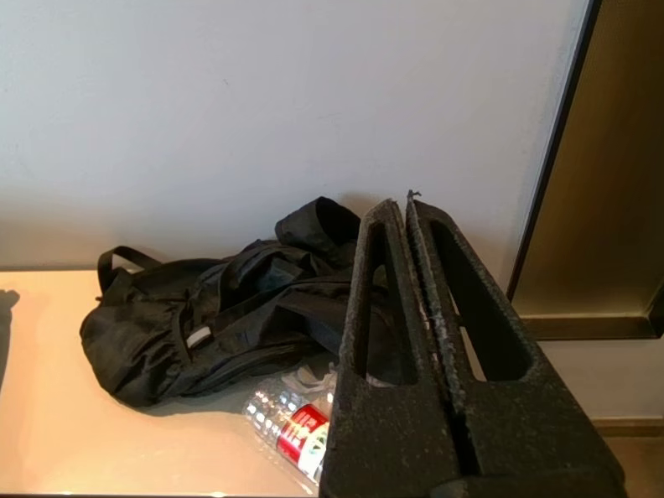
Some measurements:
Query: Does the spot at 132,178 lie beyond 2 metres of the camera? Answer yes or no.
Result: No.
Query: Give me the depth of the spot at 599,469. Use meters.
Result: Approx. 0.067 metres.
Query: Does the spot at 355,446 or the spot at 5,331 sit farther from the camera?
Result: The spot at 5,331.
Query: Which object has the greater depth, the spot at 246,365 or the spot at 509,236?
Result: The spot at 509,236.
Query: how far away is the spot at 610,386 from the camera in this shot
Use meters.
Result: Approx. 1.174 metres.
